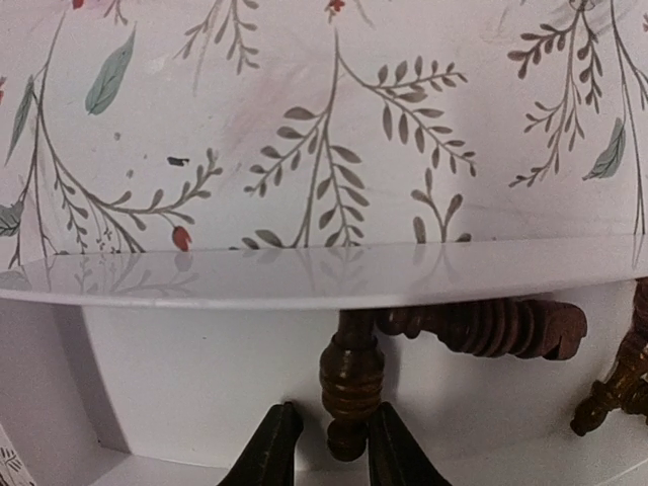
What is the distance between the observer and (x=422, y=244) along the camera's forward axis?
0.086 metres

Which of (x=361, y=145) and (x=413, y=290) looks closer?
(x=413, y=290)

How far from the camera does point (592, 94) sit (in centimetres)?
7.8

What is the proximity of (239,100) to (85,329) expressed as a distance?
0.084 m

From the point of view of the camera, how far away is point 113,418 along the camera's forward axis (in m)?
0.095

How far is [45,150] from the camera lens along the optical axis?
8.0 cm

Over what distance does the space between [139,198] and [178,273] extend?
0.030m

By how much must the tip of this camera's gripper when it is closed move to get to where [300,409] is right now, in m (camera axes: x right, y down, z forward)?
(-0.009, -0.002, 0.001)

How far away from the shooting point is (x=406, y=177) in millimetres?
84

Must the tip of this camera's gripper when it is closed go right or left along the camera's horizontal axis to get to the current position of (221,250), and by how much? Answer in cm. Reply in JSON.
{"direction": "left", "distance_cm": 2.8}

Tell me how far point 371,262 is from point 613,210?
8.6 centimetres

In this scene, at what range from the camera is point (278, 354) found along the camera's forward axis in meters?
0.091

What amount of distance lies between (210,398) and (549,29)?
0.497 feet

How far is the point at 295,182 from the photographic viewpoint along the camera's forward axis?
0.084 metres

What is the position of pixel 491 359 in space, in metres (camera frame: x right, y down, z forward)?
(0.050, 0.036, 0.092)

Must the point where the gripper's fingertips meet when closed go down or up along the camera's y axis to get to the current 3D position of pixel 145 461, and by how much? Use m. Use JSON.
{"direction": "down", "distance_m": 0.027}

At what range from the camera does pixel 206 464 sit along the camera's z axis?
0.098 metres

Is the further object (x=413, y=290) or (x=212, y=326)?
(x=212, y=326)

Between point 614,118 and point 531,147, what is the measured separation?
0.039 meters

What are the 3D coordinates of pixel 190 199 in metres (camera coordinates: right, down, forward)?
(-0.035, -0.011, 0.084)

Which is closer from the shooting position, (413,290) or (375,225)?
(413,290)

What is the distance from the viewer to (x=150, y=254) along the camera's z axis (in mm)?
84

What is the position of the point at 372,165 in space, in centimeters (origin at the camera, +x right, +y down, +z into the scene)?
(1.1, -1.8, 8.3)

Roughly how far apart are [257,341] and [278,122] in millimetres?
58

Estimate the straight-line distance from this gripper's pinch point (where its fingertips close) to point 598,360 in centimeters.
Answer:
9.9
